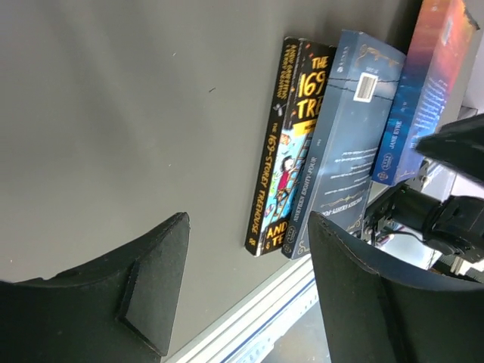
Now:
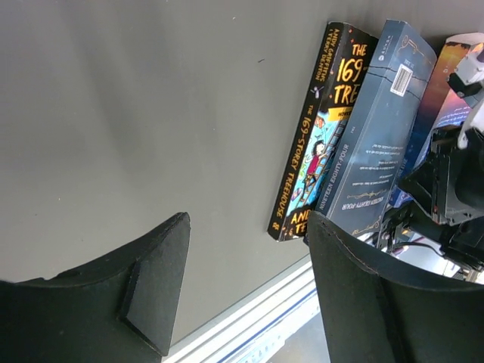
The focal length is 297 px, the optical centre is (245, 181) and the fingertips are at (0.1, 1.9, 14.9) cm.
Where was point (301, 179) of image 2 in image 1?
[272, 196]
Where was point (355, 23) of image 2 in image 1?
[313, 36]
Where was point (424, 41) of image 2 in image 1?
[387, 45]
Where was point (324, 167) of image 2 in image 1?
[295, 180]
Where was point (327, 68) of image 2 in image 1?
[287, 85]
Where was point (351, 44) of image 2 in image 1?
[310, 58]
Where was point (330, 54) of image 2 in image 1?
[290, 70]
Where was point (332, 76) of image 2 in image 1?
[293, 93]
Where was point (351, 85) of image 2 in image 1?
[315, 98]
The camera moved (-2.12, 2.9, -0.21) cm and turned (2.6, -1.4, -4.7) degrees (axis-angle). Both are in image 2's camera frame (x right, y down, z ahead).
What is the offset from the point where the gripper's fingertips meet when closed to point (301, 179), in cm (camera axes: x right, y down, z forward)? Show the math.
In image 1: (272, 196)
Lens distortion: small
With the camera's turn undone = (272, 196) rotated by (-2.6, 1.4, 4.7) degrees = (278, 212)
Parallax in y = 212 − 179 = 33 px
Pixels from centre = 212 − 181 = 31 px
Depth = (focal length × move down − pixels from centre × move ahead) ÷ parallax = (297 × 2.9 − 31 × (-0.21)) ÷ 33 = (861.3 − (-6.51)) ÷ 33 = 867.81 ÷ 33 = 26.3 cm
Right of the camera = (x − centre x) × depth ÷ focal length = (301 − 245) × 26.3 ÷ 297 = 5.0 cm
Down from the camera = (y − centre y) × depth ÷ focal length = (179 − 181) × 26.3 ÷ 297 = -0.2 cm
From the fingertips = (right, down, depth) − fingertips = (5.0, -0.2, 26.3) − (0.1, 1.9, 14.9) = (4.9, -2.1, 11.4) cm
Would the fingertips close on that exact spot? no
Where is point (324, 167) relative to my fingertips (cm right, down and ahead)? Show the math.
In image 1: (295, 180)
Lens distortion: small
With the camera's turn undone = (295, 180) rotated by (-2.6, 1.4, 4.7) degrees = (302, 198)
Parallax in y = 198 − 167 = 31 px
Pixels from centre = 198 − 181 = 17 px
Depth = (focal length × move down − pixels from centre × move ahead) ÷ parallax = (297 × 2.9 − 17 × (-0.21)) ÷ 31 = (861.3 − (-3.57)) ÷ 31 = 864.87 ÷ 31 = 27.9 cm
Right of the camera = (x − centre x) × depth ÷ focal length = (324 − 245) × 27.9 ÷ 297 = 7.4 cm
Down from the camera = (y − centre y) × depth ÷ focal length = (167 − 181) × 27.9 ÷ 297 = -1.3 cm
From the fingertips = (right, down, depth) − fingertips = (7.4, -1.3, 27.9) − (0.1, 1.9, 14.9) = (7.3, -3.2, 13.0) cm
Would the fingertips close on that exact spot? no
